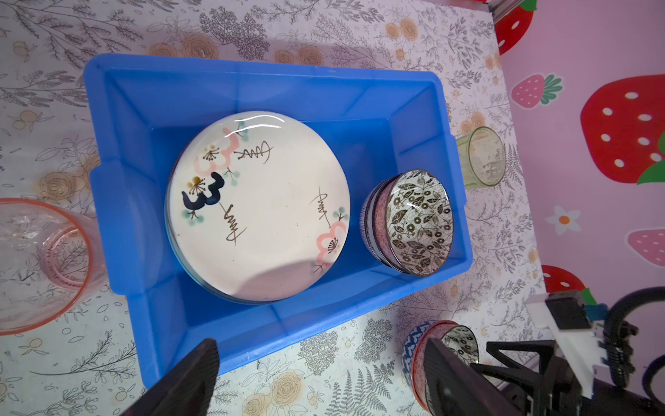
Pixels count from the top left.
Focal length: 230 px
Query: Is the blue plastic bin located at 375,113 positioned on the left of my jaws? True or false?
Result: False.
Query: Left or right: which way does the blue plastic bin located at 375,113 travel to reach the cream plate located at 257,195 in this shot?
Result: Left.
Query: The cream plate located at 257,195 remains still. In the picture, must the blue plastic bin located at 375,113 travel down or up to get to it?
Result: Down.
